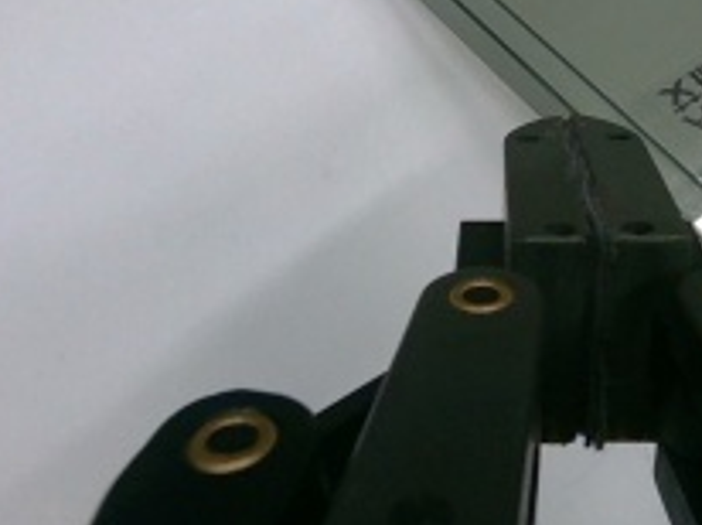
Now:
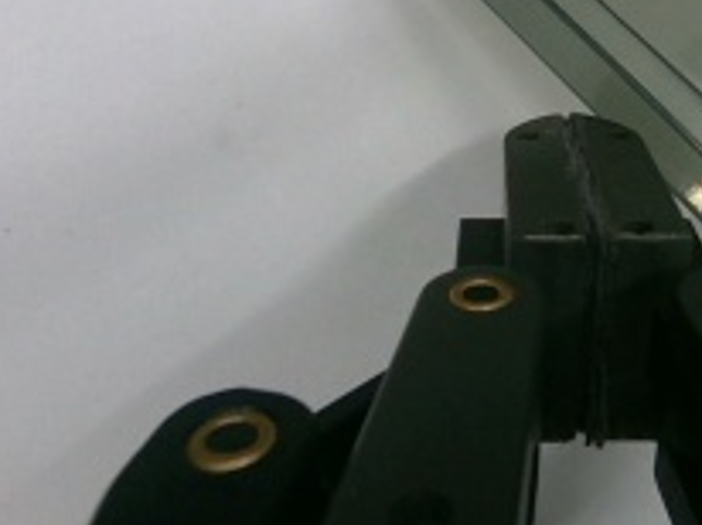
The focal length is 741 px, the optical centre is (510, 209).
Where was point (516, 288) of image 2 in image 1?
on the gripper
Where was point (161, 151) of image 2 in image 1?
[284, 183]
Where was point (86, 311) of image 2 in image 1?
[244, 289]
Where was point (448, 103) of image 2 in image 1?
[474, 144]
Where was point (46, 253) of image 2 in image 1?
[215, 252]
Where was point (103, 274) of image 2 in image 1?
[253, 265]
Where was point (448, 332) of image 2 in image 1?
on the gripper
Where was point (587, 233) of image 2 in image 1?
on the gripper
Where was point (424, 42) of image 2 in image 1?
[456, 101]
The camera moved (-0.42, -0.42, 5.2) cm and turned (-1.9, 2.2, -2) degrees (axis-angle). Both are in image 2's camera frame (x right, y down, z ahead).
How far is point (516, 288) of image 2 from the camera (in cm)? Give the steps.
Same point in image 1: it moves with the camera, so can't triangulate
Depth by eye: about 7.8 cm
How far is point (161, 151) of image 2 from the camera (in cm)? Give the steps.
Same point in image 1: (284, 183)
Lens distortion: small
Corrected for the turn = (284, 183) rotated by (1.9, -2.2, 2) degrees = (254, 149)
Disparity in x = 254 - 161 = 93 px
Pixels from centre = 254 - 510 = -256 px
Depth = (focal length * move right - pixels from centre * move ahead) / disparity = (741 * (-0.42) - (-256) * 5.2) / 93 = (-311.22 - (-1331.2)) / 93 = 1019.98 / 93 = 11.0 cm
